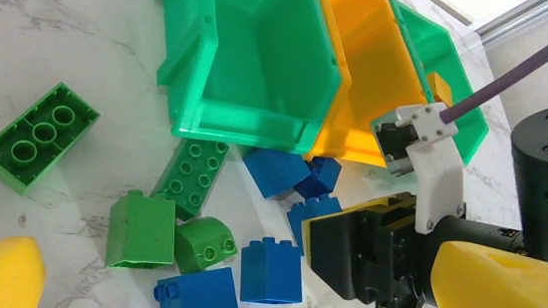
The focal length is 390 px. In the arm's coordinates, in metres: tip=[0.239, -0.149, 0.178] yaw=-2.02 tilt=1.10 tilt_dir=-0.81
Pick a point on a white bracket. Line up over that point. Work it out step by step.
White bracket: at (429, 160)
Spot straight below the gripper: (68, 299)
Gap right in the picture ≈ 0.147 m
Gap up in the picture ≈ 0.073 m
Picture right, in the arm's axes = (cos(yaw), sin(yaw)) = (cos(-2.02), sin(-2.02)) = (-0.434, -0.901)
Picture up, in the arm's axes = (-sin(yaw), cos(yaw)) = (0.901, -0.434)
Move = gap right × picture right + gap up × picture up = 0.147 × (-0.434, -0.901) + 0.073 × (0.901, -0.434) = (0.002, -0.164) m
New position = tip + move = (0.239, -0.149) + (0.002, -0.164) = (0.241, -0.313) m
Distance to move = √(0.002² + (-0.164)²) = 0.164 m
Already lined up (within 0.02 m)? 0.164 ≥ 0.02, so no
